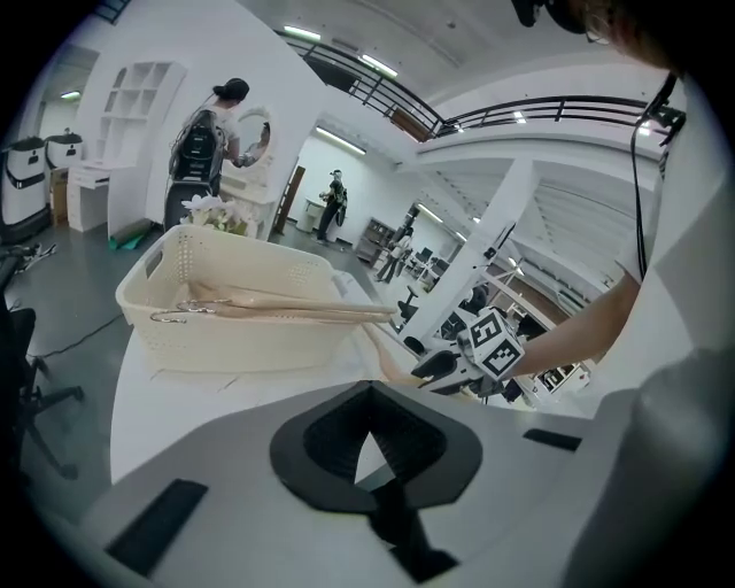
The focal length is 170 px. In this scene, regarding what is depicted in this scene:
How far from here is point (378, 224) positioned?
4.376 m

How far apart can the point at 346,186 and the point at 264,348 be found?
436.6 cm

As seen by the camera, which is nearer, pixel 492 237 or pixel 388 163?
pixel 492 237

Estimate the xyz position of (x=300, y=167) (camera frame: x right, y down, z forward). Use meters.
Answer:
(-1.155, -2.279, 2.518)

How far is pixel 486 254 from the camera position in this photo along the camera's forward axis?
4.473 feet

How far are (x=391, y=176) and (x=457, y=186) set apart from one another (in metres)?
1.646

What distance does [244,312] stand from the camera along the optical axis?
0.178 metres

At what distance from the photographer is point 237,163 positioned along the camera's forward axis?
1231 mm

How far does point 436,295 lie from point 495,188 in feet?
7.518

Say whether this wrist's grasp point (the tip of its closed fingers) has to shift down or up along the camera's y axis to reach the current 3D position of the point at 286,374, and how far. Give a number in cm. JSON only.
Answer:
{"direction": "down", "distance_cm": 9.5}

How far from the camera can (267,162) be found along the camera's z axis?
1329 mm

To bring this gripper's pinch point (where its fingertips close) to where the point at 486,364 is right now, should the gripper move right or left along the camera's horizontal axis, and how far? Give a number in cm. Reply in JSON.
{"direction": "right", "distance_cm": 17.1}

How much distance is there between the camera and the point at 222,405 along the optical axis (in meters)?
0.189

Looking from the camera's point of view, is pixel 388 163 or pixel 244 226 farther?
pixel 388 163

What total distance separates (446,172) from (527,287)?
430.3 centimetres

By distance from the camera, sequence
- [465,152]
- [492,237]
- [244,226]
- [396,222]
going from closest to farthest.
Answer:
1. [244,226]
2. [492,237]
3. [465,152]
4. [396,222]

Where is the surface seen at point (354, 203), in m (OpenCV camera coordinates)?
(-0.294, -2.283, 3.946)

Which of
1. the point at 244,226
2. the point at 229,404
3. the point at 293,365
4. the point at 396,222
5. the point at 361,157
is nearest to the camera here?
the point at 229,404

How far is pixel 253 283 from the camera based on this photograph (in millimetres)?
395

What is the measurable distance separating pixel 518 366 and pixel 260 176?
2188mm

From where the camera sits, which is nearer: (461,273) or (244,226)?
(244,226)

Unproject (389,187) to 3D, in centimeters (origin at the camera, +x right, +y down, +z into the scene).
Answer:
(59.8, -277.2, 395.6)

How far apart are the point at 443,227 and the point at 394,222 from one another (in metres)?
1.635

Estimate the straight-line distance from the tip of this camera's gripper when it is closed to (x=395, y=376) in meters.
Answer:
0.231

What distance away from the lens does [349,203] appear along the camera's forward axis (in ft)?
12.817

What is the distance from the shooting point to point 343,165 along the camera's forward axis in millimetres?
3399

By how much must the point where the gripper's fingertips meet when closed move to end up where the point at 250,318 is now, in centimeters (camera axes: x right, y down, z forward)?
(-14.5, -2.7, 7.4)
